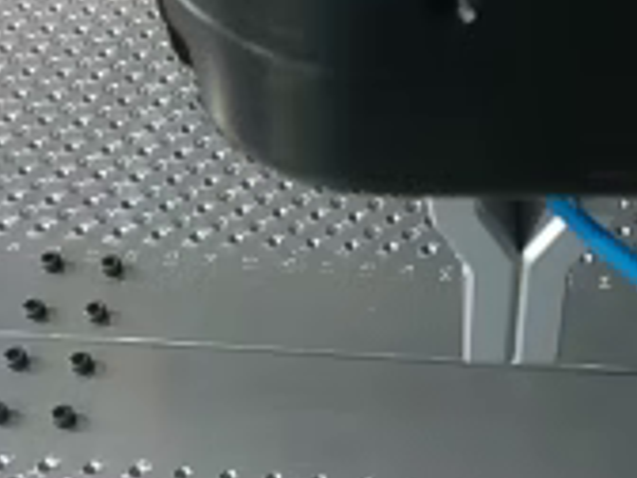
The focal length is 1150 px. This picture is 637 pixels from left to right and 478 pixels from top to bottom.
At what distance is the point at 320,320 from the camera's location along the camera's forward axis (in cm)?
55.9

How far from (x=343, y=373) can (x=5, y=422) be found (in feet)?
0.50

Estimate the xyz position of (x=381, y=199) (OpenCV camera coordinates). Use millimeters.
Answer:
(33, -21, 611)

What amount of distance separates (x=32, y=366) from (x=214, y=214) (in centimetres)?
12.3

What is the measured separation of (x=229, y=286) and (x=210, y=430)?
0.08m

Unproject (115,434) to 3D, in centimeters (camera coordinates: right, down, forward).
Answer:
(-9.0, 8.7, 52.2)

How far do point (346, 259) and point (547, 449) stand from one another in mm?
146

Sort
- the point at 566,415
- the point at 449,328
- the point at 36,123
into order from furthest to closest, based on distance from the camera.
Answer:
1. the point at 36,123
2. the point at 449,328
3. the point at 566,415

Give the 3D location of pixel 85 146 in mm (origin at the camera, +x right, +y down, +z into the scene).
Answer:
(-127, -51, 651)

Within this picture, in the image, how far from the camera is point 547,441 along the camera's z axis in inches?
19.85

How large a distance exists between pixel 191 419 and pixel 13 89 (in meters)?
0.26

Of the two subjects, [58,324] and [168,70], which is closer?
[58,324]

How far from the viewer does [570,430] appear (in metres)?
0.51

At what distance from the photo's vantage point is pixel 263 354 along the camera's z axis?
0.55 metres

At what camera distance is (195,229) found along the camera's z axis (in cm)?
60.4

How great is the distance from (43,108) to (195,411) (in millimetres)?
234

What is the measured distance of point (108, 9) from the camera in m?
0.73

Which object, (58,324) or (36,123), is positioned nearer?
(58,324)

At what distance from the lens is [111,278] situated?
0.58m

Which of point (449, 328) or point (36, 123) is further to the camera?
point (36, 123)

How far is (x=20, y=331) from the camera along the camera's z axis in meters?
0.56

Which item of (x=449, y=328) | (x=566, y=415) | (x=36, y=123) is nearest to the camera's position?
(x=566, y=415)

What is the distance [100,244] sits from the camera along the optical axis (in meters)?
0.60
